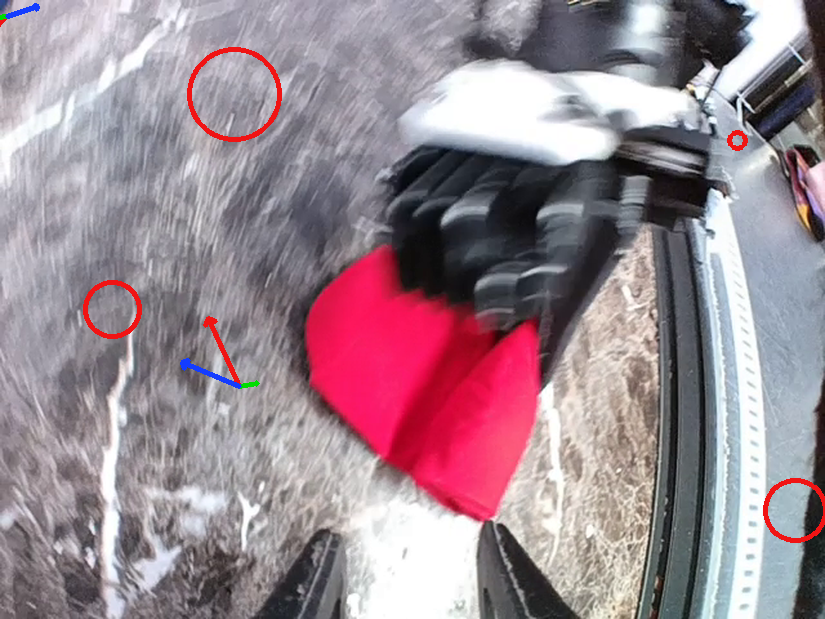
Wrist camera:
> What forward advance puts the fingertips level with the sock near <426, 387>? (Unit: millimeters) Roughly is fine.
69
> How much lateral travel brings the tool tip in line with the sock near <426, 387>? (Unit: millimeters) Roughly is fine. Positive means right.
+6
